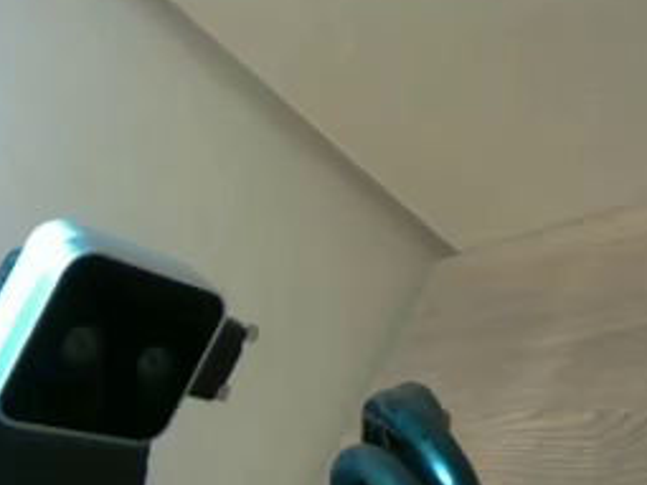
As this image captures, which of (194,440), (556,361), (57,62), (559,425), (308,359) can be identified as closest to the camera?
(559,425)

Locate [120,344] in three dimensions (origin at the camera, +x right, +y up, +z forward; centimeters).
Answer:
(-4.5, -2.3, 20.3)

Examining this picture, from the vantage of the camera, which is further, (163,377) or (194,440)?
(194,440)

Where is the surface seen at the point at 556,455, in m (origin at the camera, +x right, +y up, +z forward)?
(0.203, -0.186, 0.693)

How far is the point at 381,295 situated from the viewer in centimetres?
115.6

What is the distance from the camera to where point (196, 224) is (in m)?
1.020

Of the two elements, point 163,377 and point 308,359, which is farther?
point 308,359

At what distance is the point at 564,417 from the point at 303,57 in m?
0.507

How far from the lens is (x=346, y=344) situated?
3.674ft

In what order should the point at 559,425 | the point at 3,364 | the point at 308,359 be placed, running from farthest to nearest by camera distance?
the point at 308,359
the point at 559,425
the point at 3,364

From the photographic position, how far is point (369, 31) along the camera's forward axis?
2.843 feet

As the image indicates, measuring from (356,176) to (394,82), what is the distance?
26.7 centimetres

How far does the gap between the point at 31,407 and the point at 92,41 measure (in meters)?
0.830

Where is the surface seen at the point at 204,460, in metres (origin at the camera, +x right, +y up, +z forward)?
(-0.132, -0.254, 1.002)

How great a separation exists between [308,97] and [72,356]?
856mm

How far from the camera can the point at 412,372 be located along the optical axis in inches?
40.78

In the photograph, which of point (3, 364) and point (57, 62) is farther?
point (57, 62)

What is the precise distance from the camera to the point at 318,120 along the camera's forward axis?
41.64 inches

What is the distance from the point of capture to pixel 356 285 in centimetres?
114.3

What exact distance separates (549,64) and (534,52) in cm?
1.9

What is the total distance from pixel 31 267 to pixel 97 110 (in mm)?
792

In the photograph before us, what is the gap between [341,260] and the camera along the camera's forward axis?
1.134m

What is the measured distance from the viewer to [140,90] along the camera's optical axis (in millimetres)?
990
